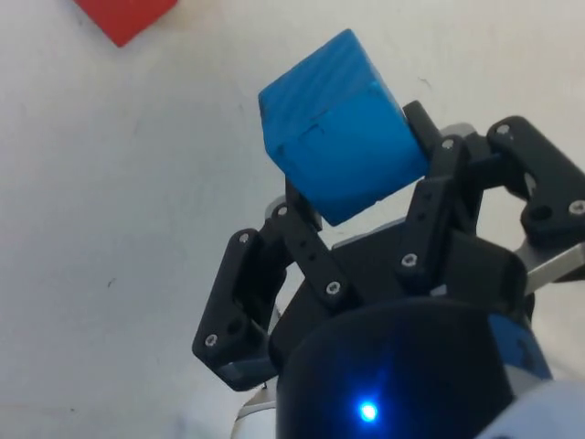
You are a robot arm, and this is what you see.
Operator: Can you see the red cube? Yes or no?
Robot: Yes
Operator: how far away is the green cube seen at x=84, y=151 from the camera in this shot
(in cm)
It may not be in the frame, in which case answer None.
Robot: None
